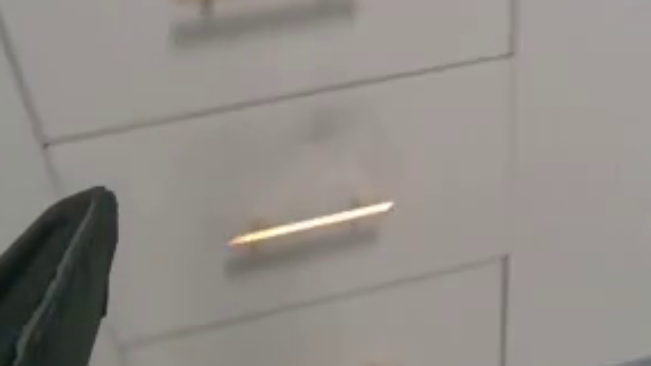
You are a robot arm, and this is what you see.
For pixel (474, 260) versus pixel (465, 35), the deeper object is pixel (474, 260).
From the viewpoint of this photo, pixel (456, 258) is 81.4 centimetres away.
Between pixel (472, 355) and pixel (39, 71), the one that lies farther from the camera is pixel (472, 355).
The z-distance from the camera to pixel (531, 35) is 68.7 centimetres.
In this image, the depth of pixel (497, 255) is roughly 83.0 centimetres.
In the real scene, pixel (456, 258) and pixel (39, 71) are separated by 46.0 centimetres, point to point.
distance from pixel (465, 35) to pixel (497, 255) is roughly 27.6 centimetres
